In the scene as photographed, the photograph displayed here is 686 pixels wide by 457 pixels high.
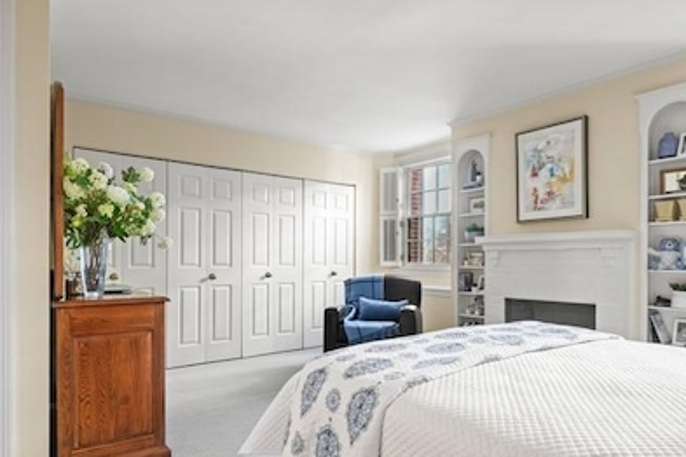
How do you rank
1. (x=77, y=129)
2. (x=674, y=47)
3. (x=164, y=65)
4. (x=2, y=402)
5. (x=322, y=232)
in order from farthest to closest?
(x=322, y=232) → (x=77, y=129) → (x=164, y=65) → (x=674, y=47) → (x=2, y=402)

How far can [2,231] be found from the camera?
1.95 m

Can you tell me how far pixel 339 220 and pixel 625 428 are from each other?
17.3 feet

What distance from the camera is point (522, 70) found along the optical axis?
12.1 feet

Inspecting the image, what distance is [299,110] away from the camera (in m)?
4.82

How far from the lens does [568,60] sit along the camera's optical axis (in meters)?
3.46

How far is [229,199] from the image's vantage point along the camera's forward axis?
5436mm

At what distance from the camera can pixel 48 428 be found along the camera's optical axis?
2.03 meters

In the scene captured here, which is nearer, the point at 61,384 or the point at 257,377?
the point at 61,384

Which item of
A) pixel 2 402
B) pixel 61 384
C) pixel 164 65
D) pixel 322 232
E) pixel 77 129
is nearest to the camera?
pixel 2 402

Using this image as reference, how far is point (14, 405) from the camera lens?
1943mm

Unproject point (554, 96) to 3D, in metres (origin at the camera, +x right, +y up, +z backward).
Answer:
(1.84, 1.13, -4.11)

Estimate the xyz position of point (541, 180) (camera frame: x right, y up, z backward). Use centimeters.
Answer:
(176, 42, -415)

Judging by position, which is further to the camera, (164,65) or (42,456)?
(164,65)

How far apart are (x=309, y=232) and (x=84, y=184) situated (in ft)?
11.9

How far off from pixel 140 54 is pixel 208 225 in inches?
78.5

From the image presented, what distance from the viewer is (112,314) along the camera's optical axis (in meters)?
2.44

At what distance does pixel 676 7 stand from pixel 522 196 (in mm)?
1899

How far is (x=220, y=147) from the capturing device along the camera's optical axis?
5402 mm

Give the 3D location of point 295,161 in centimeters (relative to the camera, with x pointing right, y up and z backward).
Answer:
(-53, 78, -592)

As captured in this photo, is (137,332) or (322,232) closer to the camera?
(137,332)

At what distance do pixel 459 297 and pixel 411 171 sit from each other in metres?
1.92

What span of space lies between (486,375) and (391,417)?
1.26 feet
